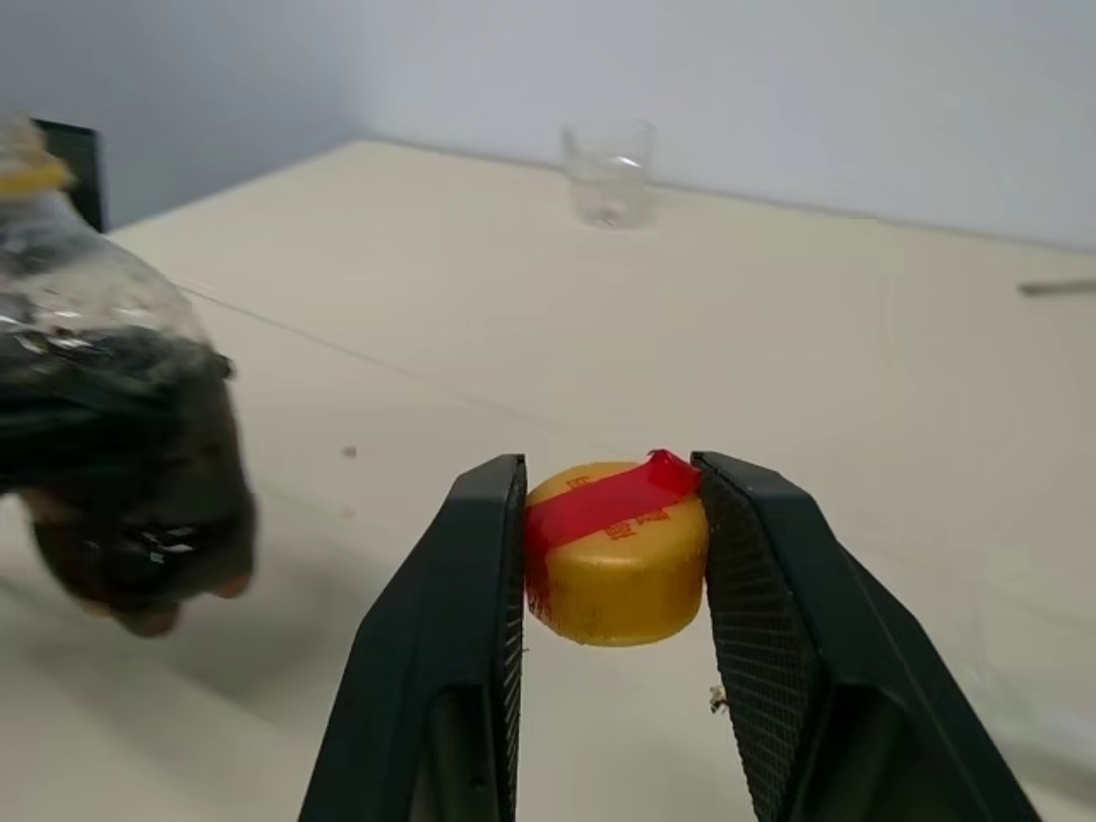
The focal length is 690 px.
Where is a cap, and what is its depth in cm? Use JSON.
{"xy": [617, 552], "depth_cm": 8.2}
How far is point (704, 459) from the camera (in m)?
0.095
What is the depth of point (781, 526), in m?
0.073
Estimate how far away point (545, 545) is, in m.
0.084
